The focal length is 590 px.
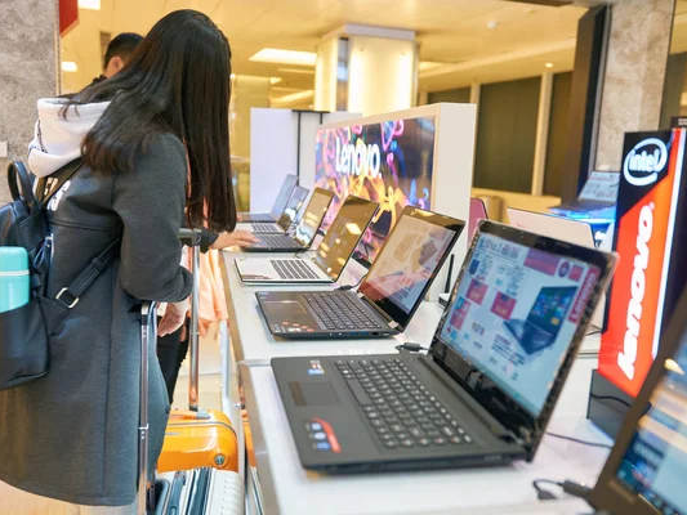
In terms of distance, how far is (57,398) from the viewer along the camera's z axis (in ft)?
3.52

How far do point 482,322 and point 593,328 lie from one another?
61cm

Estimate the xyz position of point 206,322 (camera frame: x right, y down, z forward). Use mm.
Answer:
(-559, 266, 2400)

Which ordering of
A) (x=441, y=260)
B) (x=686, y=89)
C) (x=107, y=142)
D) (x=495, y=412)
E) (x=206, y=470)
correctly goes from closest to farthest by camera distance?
(x=495, y=412) < (x=107, y=142) < (x=441, y=260) < (x=206, y=470) < (x=686, y=89)

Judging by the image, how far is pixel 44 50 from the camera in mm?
2566

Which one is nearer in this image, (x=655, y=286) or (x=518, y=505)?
(x=518, y=505)

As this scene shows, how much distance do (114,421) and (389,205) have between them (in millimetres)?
1104

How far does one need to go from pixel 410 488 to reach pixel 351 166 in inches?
72.3

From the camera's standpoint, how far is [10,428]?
1126 mm

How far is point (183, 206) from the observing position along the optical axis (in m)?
1.08

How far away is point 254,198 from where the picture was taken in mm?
3933

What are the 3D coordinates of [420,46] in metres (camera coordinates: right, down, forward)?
(0.99, -2.69, 7.54)

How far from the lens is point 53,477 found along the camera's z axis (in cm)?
109

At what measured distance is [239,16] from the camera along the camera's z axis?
5973 millimetres

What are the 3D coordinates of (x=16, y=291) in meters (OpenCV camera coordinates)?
(-0.57, 0.06, 1.01)

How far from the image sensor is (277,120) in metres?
3.84

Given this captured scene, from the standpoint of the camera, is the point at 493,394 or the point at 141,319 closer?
the point at 493,394

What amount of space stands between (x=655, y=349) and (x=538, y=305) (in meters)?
0.19

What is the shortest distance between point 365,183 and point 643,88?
366 centimetres

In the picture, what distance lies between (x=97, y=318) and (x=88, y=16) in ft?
20.2

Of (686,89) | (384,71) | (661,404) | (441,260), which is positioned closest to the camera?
(661,404)

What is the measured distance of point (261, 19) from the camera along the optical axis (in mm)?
6149

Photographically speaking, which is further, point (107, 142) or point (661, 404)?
point (107, 142)
